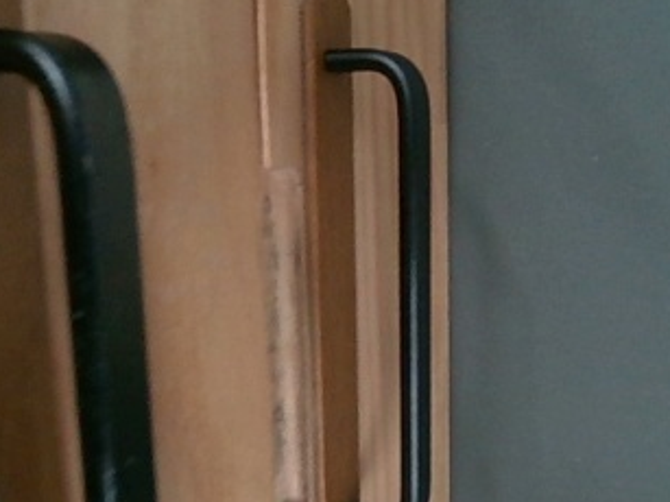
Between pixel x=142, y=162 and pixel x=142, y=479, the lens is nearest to pixel x=142, y=479.
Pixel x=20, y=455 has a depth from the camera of 0.162 metres.
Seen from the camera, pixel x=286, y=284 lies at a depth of 0.261 metres.
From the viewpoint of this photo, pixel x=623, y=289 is 0.374 metres away.
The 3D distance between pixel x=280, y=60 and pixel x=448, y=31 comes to 0.157 metres.
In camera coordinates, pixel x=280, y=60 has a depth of 0.252 metres.
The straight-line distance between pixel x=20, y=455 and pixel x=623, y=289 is 0.284 metres.
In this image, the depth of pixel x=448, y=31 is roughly 0.387 metres.
